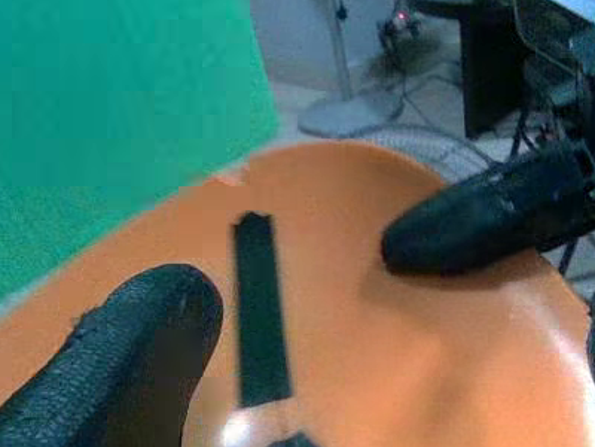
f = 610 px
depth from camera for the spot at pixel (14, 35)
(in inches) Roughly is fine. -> 11in or so.
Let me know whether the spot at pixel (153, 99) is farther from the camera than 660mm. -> No
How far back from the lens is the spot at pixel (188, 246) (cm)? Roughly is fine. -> Approximately 24cm.
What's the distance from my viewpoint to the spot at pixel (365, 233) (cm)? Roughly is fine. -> That's 23cm.
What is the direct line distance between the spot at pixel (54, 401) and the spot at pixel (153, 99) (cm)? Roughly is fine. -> They're about 30cm apart.
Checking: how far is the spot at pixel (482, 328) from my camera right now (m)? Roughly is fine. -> Roughly 0.20m.
